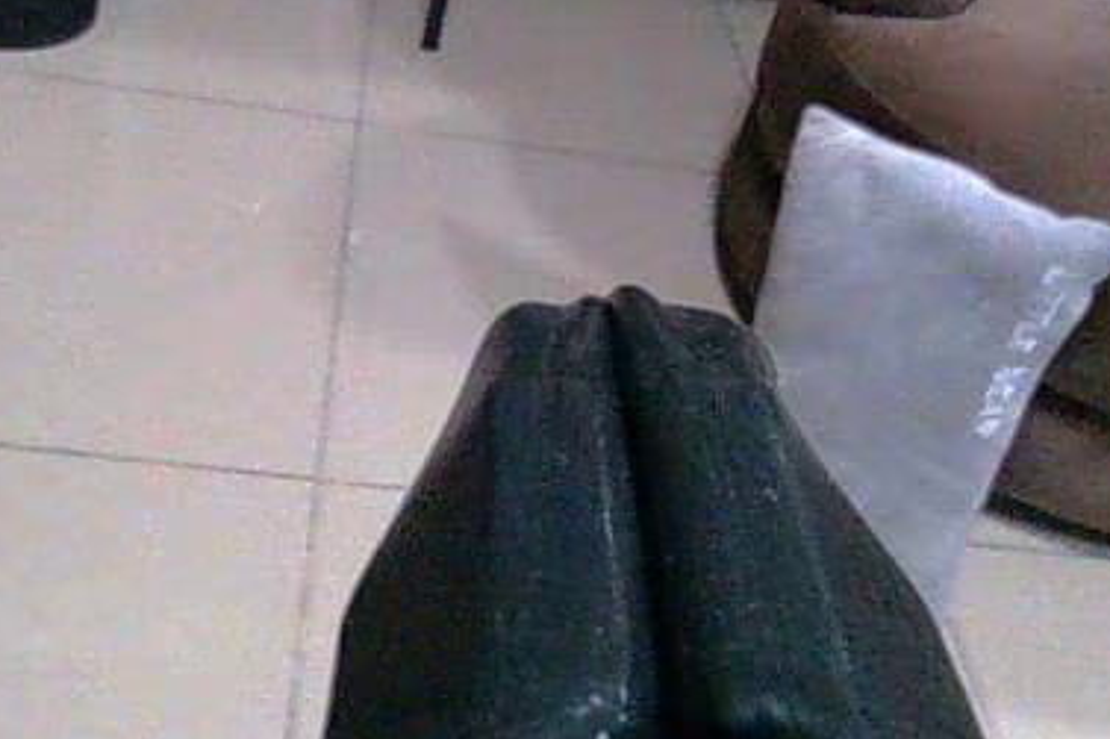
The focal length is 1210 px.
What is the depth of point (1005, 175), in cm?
94.6
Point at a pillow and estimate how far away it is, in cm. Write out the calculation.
Pixel: (923, 345)
Edge pixels: (767, 273), (1022, 410)
Size in pixels = √((1022 - 767)² + (410 - 273)²) = 289 px
Actual size ≈ 21.4 cm
Distance = focal length · actual size / size in pixels = 1210 · 21.4 / 289 = 89.6 cm
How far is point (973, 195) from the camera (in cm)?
88.8
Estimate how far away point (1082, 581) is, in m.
1.083
